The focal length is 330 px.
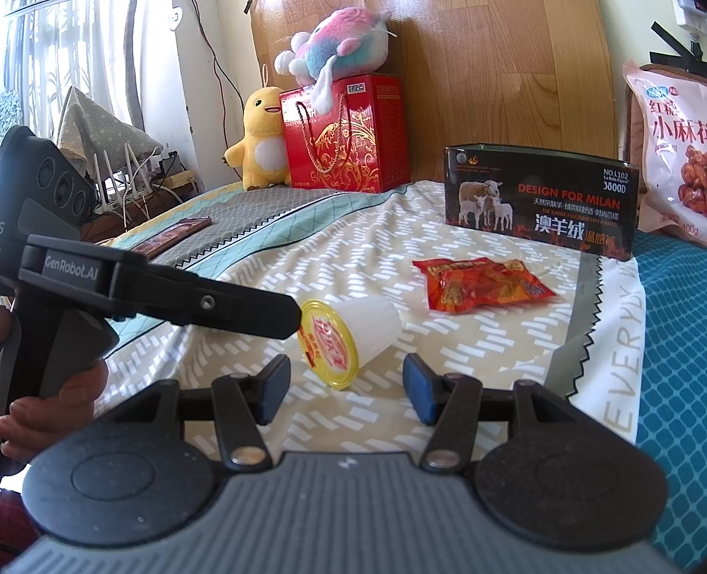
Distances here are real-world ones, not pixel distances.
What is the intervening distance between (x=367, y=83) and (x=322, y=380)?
0.449m

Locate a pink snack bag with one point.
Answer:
[671,154]

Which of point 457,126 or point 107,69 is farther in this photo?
point 107,69

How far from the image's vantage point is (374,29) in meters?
0.402

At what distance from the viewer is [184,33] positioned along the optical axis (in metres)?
0.630

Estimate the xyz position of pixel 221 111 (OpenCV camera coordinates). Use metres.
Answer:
(-0.347, -0.484, 0.796)

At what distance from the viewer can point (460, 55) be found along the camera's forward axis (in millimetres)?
406

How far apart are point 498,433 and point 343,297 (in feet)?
0.484

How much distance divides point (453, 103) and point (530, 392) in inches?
20.50

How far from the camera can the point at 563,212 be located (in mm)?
247

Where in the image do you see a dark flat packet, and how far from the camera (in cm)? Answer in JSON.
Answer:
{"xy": [176, 232], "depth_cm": 45.8}

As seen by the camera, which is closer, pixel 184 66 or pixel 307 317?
pixel 307 317

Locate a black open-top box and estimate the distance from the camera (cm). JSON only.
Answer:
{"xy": [541, 205], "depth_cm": 26.0}

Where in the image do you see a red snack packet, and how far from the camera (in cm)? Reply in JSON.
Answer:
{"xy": [479, 282], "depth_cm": 20.6}

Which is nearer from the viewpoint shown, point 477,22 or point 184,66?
point 477,22

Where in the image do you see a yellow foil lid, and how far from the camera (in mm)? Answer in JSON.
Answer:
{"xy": [345, 334], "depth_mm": 134}

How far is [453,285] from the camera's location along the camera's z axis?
0.209 m

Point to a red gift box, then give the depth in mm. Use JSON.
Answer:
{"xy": [347, 137], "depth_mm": 504}

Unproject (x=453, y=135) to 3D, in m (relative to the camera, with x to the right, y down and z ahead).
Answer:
(0.184, -0.249, 0.495)

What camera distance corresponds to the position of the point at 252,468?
53mm

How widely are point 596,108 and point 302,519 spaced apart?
53.4cm

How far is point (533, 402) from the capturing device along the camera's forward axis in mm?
75

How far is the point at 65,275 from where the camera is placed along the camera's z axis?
0.254ft
